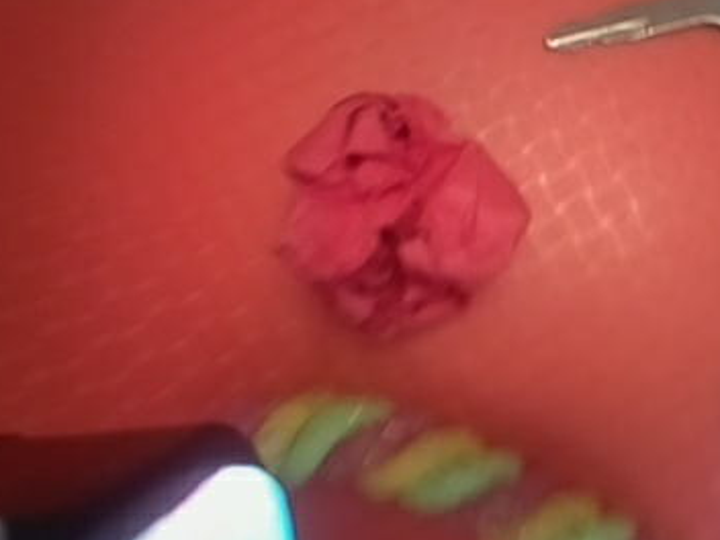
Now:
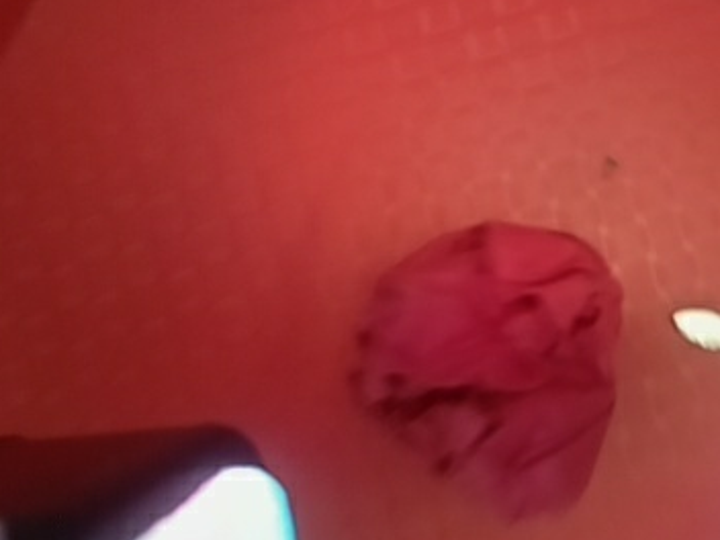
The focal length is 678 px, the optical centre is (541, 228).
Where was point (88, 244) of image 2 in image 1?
[57, 20]
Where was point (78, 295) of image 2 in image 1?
[55, 61]
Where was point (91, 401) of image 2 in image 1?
[79, 142]
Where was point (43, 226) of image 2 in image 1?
[18, 15]
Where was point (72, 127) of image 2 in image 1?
out of view
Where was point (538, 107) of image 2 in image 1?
out of view
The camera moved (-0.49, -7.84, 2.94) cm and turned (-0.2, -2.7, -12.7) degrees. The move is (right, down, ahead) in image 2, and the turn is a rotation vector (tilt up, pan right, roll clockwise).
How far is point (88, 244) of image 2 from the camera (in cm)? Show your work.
In image 1: (57, 20)
Lens distortion: too large to triangulate
Depth: about 13.2 cm
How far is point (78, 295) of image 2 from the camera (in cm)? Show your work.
In image 1: (55, 61)
Lens distortion: too large to triangulate
Depth: about 13.1 cm
